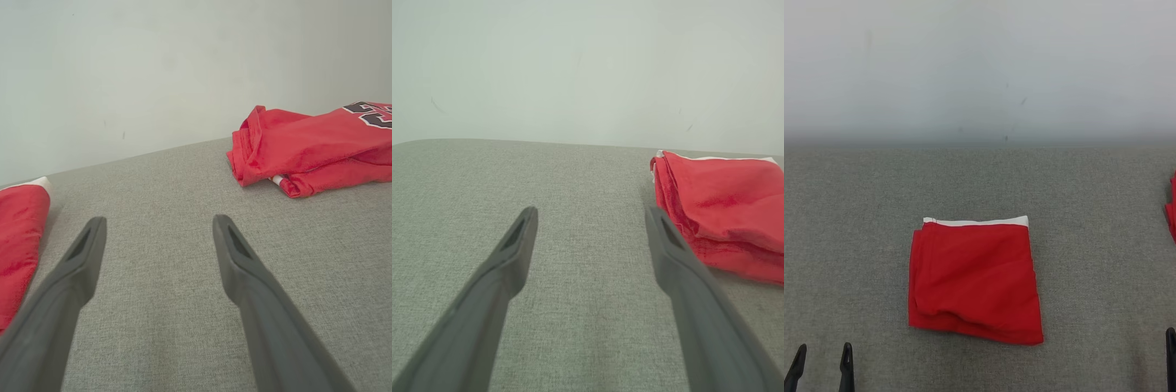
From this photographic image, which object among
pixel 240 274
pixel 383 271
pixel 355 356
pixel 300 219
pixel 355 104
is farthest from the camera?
pixel 355 104

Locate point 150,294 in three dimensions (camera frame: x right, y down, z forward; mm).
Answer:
(-36, 77, 202)

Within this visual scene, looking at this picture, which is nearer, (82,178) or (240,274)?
(240,274)

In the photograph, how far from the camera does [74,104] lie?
1.891 ft

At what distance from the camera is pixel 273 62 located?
57.9 cm

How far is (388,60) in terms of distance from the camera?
599 millimetres

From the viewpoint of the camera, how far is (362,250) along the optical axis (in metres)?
0.216

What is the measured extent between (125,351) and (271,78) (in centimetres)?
58.7

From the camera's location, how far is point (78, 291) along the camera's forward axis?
0.078 m

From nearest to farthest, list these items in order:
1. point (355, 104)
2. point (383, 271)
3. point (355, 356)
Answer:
point (355, 356), point (383, 271), point (355, 104)

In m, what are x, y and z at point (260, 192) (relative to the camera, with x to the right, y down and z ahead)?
(0.068, -0.003, 0.292)

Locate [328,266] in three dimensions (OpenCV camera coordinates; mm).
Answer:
(99, 53, 207)

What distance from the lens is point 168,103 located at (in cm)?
59.6

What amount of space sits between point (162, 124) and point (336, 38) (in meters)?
0.386

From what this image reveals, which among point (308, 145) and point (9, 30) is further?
point (9, 30)

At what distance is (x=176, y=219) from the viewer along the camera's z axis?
273 mm

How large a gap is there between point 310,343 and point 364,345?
0.132 m

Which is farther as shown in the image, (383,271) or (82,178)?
(82,178)

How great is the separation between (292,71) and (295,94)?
47 millimetres

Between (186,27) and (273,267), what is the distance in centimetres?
50.7

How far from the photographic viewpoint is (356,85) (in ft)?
2.018

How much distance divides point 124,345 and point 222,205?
0.164 meters

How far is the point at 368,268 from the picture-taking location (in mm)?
201
